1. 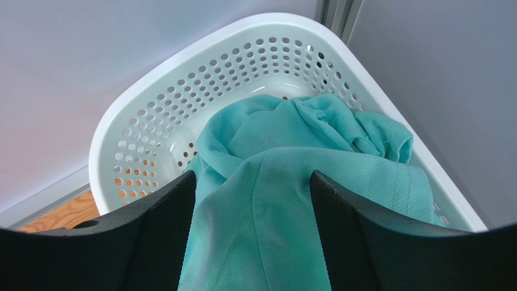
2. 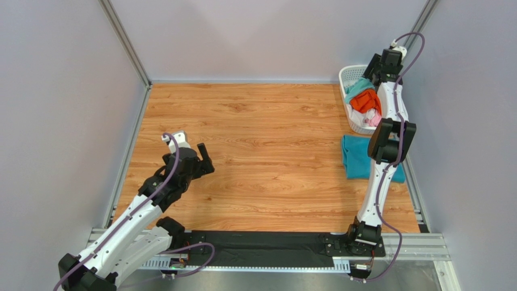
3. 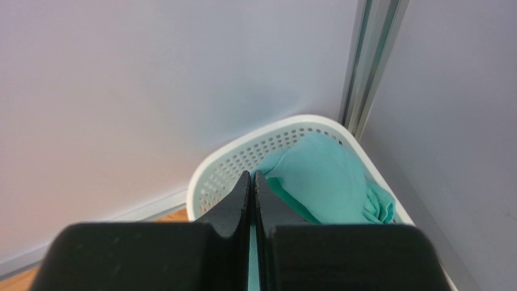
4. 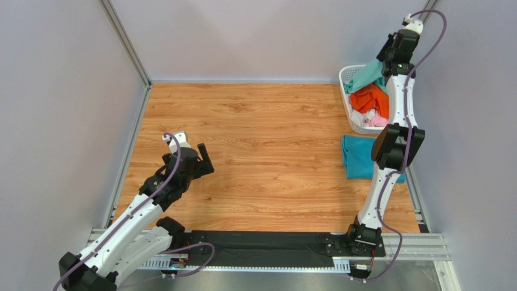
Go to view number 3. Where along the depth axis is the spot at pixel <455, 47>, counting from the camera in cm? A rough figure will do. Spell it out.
twenty-five centimetres
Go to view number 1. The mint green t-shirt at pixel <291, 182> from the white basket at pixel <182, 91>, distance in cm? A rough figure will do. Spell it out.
sixteen centimetres
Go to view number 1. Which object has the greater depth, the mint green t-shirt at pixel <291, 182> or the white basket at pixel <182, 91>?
the white basket
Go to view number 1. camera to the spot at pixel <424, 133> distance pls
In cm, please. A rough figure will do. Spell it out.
twenty-nine centimetres
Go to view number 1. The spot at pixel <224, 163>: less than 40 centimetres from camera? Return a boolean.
true
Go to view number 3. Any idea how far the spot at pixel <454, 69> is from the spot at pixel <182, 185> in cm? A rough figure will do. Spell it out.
forty-one centimetres
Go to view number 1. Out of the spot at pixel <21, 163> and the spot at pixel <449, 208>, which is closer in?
the spot at pixel <449, 208>
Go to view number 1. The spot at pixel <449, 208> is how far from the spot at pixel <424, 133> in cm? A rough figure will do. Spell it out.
thirteen centimetres
